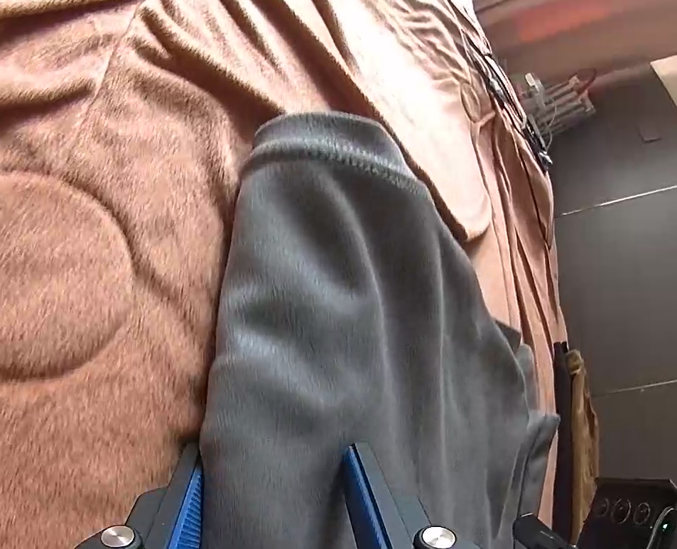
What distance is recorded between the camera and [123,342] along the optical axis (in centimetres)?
9.4

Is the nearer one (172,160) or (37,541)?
(37,541)

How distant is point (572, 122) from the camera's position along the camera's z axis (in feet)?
5.180

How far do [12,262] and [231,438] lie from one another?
0.218ft

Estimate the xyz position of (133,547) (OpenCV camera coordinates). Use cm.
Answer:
(-3.7, 5.0, 6.2)

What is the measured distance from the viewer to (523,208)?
57.7 centimetres

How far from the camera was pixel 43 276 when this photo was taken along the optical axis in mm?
81

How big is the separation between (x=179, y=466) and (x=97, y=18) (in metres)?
0.133

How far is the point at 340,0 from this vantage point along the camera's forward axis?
298 mm

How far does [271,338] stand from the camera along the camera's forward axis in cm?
11.4

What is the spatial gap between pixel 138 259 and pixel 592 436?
2.576 feet

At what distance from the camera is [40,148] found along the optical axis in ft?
0.278

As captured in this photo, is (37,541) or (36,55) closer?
(37,541)

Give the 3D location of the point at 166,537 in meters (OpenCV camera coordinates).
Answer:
(-0.032, 0.050, 0.068)

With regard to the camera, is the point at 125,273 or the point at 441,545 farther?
the point at 125,273

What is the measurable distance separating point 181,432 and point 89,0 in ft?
0.444

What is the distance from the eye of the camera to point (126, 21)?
0.367ft

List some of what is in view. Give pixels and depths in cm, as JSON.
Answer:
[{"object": "grey garment", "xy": [342, 309], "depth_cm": 12.6}, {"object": "embossed circle", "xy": [22, 274], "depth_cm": 7.7}]
